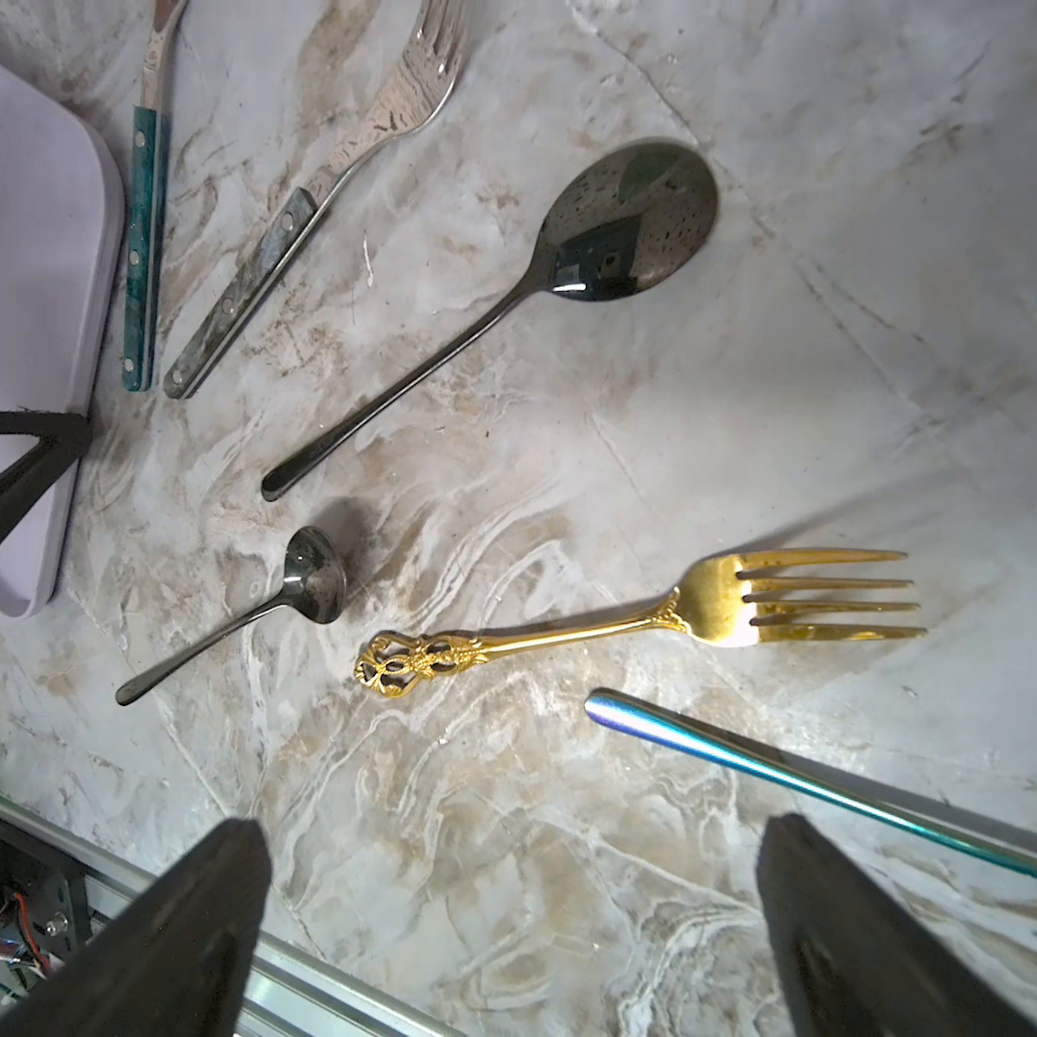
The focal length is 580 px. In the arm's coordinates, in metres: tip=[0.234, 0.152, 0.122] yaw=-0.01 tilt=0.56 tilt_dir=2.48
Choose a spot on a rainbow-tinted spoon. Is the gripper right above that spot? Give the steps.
Rainbow-tinted spoon: at (866, 795)
Going straight down, the gripper lands at: (670, 640)
Offset right in the picture ≈ 0.059 m
Offset up in the picture ≈ -0.036 m
Picture right, in the arm's axes = (cos(yaw), sin(yaw)) = (cos(-0.01), sin(-0.01)) = (1.000, -0.010)
Picture up, in the arm's axes = (-sin(yaw), cos(yaw)) = (0.010, 1.000)
Move = offset right × picture right + offset up × picture up = 0.059 × (1.000, -0.010) + (-0.036) × (0.010, 1.000) = (0.059, -0.037) m
Goal = tip + move = (0.234, 0.152) + (0.059, -0.037) = (0.293, 0.115) m
Length of the move = √(0.059² + (-0.037)²) = 0.070 m
Lined up (within 0.02 m)? 0.070 ≥ 0.02, so no
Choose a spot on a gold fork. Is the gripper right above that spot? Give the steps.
Gold fork: at (703, 607)
Going straight down, the gripper lands at: (670, 640)
Offset right in the picture ≈ 0.011 m
Offset up in the picture ≈ 0.012 m
Picture right, in the arm's axes = (cos(yaw), sin(yaw)) = (cos(-0.01), sin(-0.01)) = (1.000, -0.010)
Picture up, in the arm's axes = (-sin(yaw), cos(yaw)) = (0.010, 1.000)
Move = offset right × picture right + offset up × picture up = 0.011 × (1.000, -0.010) + 0.012 × (0.010, 1.000) = (0.011, 0.012) m
Goal = tip + move = (0.234, 0.152) + (0.011, 0.012) = (0.245, 0.164) m
Length of the move = √(0.011² + 0.012²) = 0.016 m
Lined up (within 0.02 m)? 0.016 < 0.02, so yes
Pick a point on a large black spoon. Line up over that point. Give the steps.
Large black spoon: at (562, 269)
Going straight down, the gripper lands at: (670, 640)
Offset right in the picture ≈ -0.037 m
Offset up in the picture ≈ 0.112 m
Picture right, in the arm's axes = (cos(yaw), sin(yaw)) = (cos(-0.01), sin(-0.01)) = (1.000, -0.010)
Picture up, in the arm's axes = (-sin(yaw), cos(yaw)) = (0.010, 1.000)
Move = offset right × picture right + offset up × picture up = -0.037 × (1.000, -0.010) + 0.112 × (0.010, 1.000) = (-0.036, 0.112) m
Goal = tip + move = (0.234, 0.152) + (-0.036, 0.112) = (0.198, 0.264) m
Length of the move = √((-0.036)² + 0.112²) = 0.118 m
Already lined up (within 0.02 m)? 0.118 ≥ 0.02, so no
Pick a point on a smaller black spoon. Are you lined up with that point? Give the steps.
Smaller black spoon: at (309, 574)
Going straight down, the gripper lands at: (670, 640)
Offset right in the picture ≈ -0.137 m
Offset up in the picture ≈ 0.011 m
Picture right, in the arm's axes = (cos(yaw), sin(yaw)) = (cos(-0.01), sin(-0.01)) = (1.000, -0.010)
Picture up, in the arm's axes = (-sin(yaw), cos(yaw)) = (0.010, 1.000)
Move = offset right × picture right + offset up × picture up = -0.137 × (1.000, -0.010) + 0.011 × (0.010, 1.000) = (-0.137, 0.012) m
Goal = tip + move = (0.234, 0.152) + (-0.137, 0.012) = (0.097, 0.164) m
Length of the move = √((-0.137)² + 0.012²) = 0.138 m
Lined up (within 0.02 m)? 0.138 ≥ 0.02, so no
